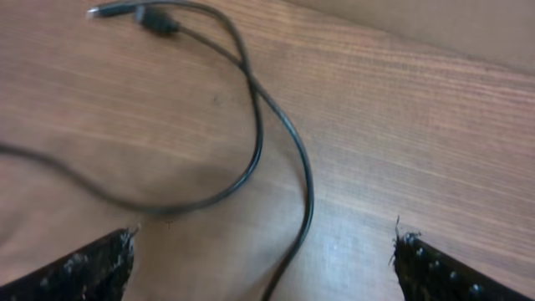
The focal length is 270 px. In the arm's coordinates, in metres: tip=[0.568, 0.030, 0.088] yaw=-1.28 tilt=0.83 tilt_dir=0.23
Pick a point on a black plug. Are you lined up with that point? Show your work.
Black plug: pixel (153, 17)
Where the gripper would land if lowered straight down: (256, 251)
Offset right in the picture ≈ -0.093 m
Offset up in the picture ≈ 0.182 m
Picture right, in the arm's axes = (cos(yaw), sin(yaw)) = (cos(-1.28), sin(-1.28)) = (0.287, -0.958)
Picture up, in the arm's axes = (-sin(yaw), cos(yaw)) = (0.958, 0.287)
Move = offset right × picture right + offset up × picture up = -0.093 × (0.287, -0.958) + 0.182 × (0.958, 0.287) = (0.148, 0.141) m
New position = tip + move = (0.568, 0.030) + (0.148, 0.141) = (0.716, 0.171) m
Length of the move = √(0.148² + 0.141²) = 0.204 m
Lined up (within 0.02 m)? 0.204 ≥ 0.02, so no
